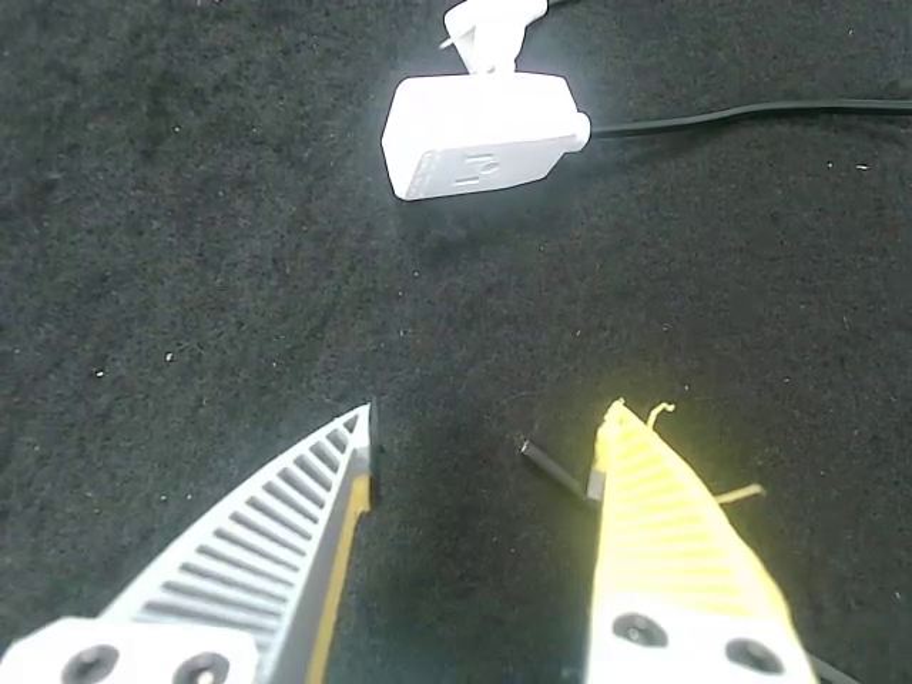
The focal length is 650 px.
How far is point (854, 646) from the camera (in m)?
0.178
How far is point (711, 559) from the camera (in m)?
0.090
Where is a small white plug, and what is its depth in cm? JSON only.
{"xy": [460, 134], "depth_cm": 17.0}
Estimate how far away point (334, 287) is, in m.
0.184
